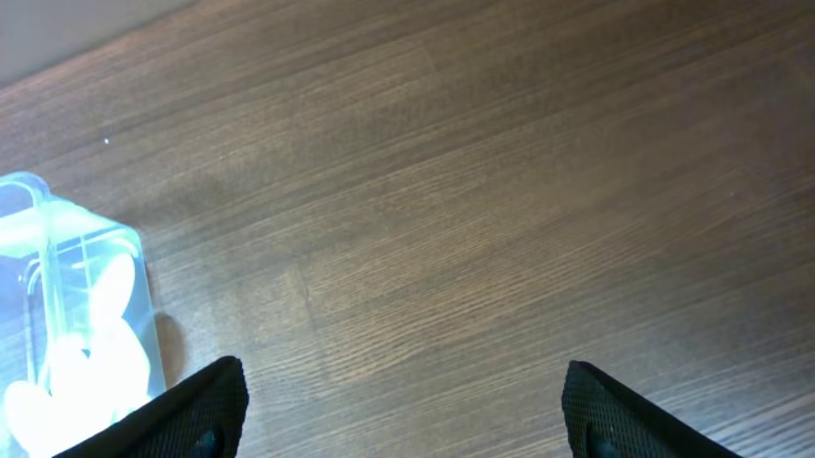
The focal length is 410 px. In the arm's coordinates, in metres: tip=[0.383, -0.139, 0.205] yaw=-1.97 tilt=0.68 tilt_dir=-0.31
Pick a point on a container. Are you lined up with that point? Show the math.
Container: pixel (80, 361)
Where the gripper would land if lowered straight down: (425, 346)
Gap right in the image ≈ -0.265 m
Gap up in the image ≈ -0.015 m
Image right, in the arm's axes = (cos(yaw), sin(yaw)) = (cos(-1.97), sin(-1.97)) = (-0.389, -0.921)
Image up, in the arm's axes = (-sin(yaw), cos(yaw)) = (0.921, -0.389)
Move = gap right × image right + gap up × image up = -0.265 × (-0.389, -0.921) + (-0.015) × (0.921, -0.389) = (0.089, 0.250) m
New position = tip + move = (0.383, -0.139) + (0.089, 0.250) = (0.472, 0.111) m
Distance to move = √(0.089² + 0.250²) = 0.265 m
Lined up (within 0.02 m)? 0.265 ≥ 0.02, so no
